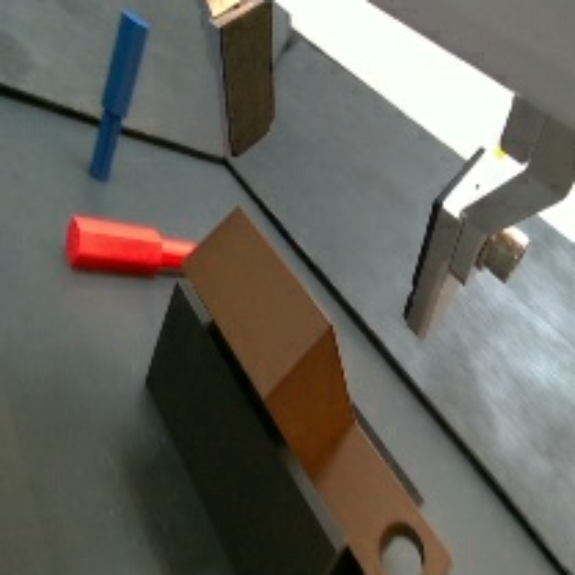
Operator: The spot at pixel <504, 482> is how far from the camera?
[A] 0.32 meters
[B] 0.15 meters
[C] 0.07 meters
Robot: A
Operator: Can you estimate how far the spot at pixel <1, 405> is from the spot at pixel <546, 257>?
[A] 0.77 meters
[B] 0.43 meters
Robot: B
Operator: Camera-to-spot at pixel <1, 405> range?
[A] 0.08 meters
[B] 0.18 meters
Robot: B
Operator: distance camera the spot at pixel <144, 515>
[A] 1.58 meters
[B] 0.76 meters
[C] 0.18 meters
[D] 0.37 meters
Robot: C
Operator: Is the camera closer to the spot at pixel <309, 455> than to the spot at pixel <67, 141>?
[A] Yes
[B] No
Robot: A
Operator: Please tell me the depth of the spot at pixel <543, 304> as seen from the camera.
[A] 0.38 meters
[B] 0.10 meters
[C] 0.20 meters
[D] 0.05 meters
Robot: A
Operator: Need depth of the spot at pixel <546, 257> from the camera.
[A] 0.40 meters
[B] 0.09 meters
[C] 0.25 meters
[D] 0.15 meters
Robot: A
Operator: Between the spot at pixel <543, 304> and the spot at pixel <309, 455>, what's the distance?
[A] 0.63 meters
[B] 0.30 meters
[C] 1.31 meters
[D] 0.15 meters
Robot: B
